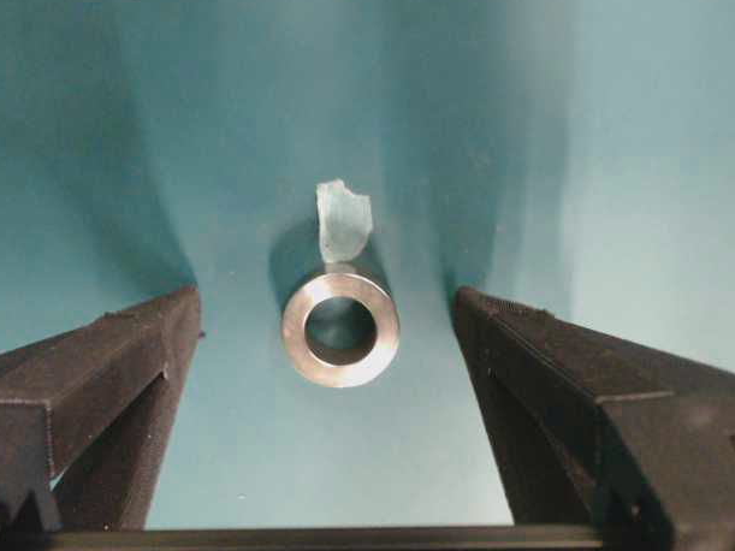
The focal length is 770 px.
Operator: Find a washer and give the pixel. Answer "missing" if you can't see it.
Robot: (341, 329)
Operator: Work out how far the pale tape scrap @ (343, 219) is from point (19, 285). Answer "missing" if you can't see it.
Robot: 66 mm
